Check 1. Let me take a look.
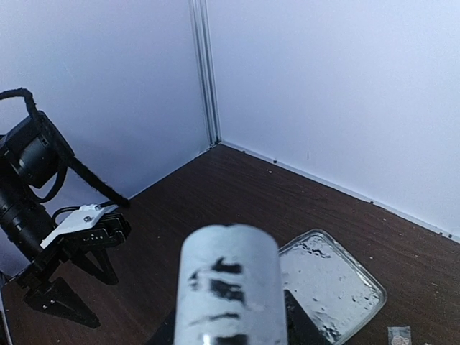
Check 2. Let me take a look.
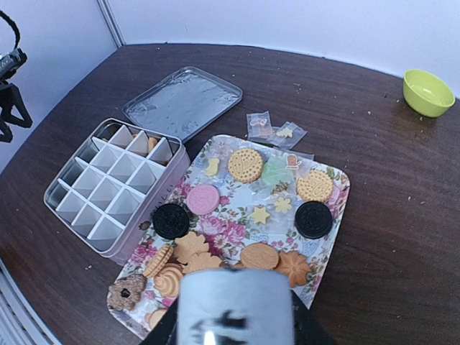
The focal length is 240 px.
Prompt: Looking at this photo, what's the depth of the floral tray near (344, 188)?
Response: 28.9 centimetres.

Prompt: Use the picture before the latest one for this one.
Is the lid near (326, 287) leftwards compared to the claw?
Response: No.

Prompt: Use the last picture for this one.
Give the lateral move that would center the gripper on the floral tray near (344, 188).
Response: 13.9 centimetres right.

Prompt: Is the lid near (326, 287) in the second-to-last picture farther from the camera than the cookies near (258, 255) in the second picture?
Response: Yes.

